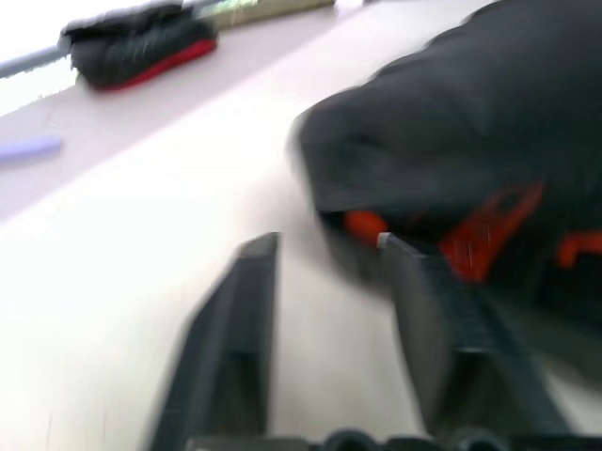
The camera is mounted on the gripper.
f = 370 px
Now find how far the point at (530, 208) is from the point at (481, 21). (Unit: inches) 3.4
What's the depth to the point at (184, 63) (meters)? 0.520
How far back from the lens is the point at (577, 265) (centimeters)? 12.8
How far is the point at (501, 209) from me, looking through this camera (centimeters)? 13.0
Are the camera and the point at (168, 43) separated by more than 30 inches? no
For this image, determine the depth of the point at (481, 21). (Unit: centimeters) 15.6
